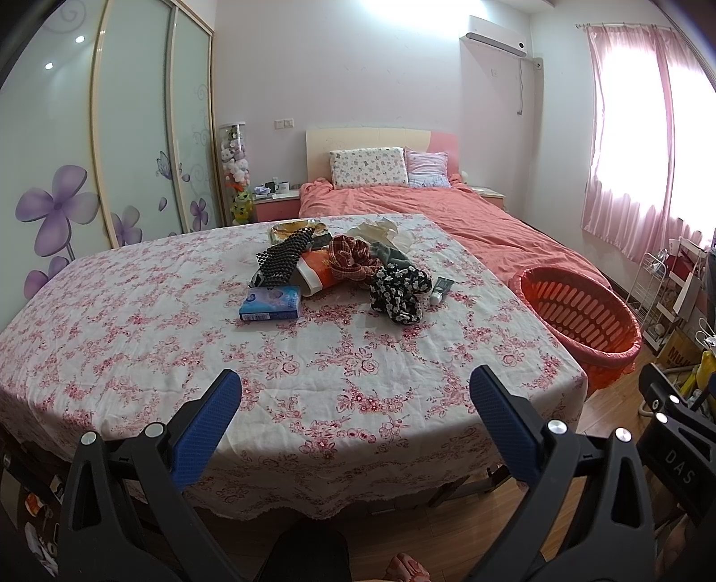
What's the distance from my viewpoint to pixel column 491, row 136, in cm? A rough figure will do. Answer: 247
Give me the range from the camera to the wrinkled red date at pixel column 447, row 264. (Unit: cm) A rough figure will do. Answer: no wrinkled red date in this image
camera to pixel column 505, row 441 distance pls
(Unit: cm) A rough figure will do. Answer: 7
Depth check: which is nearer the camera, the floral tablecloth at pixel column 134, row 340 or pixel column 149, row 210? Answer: floral tablecloth at pixel column 134, row 340
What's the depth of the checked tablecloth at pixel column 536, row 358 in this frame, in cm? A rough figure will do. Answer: not visible
